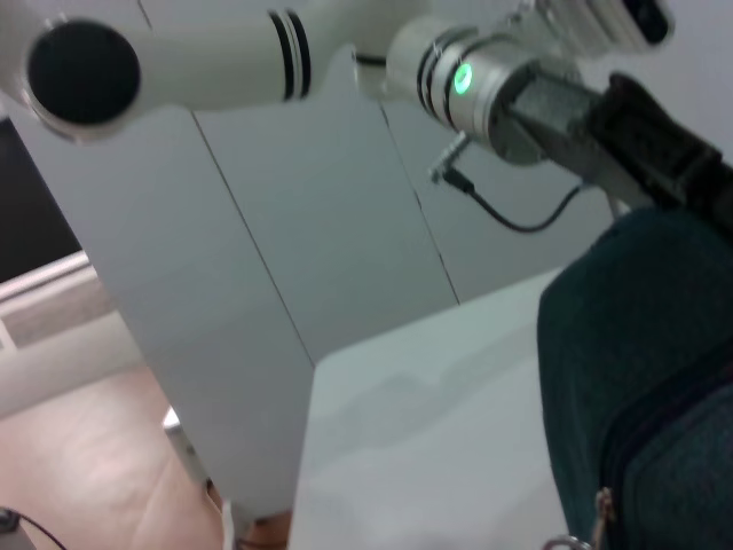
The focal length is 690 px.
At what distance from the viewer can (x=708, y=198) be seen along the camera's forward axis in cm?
22.1

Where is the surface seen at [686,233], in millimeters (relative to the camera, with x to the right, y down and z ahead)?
(96, -13, 214)

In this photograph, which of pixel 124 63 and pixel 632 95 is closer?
pixel 632 95

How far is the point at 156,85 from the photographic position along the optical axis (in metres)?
0.396

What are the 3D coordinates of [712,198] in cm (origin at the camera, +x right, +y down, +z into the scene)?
(10.6, -2.4, 21.9)

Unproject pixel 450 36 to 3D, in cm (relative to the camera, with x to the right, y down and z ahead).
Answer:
(3.9, -12.3, 35.5)

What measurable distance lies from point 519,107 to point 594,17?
97mm

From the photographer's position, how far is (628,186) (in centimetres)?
24.6

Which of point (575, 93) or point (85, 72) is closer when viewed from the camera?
point (575, 93)

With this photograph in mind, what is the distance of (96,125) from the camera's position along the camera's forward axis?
15.59 inches

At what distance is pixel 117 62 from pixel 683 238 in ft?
1.023

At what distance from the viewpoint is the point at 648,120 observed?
23.4cm

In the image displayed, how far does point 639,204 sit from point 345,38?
235 mm

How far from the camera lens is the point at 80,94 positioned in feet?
1.278

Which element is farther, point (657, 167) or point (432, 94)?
point (432, 94)

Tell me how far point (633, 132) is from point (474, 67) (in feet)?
0.359

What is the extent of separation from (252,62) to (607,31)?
0.196 metres

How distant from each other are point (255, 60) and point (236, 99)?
2.6cm

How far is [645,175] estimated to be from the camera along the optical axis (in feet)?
0.772

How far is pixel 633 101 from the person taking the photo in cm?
23.7

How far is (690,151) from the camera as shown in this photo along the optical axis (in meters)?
0.223
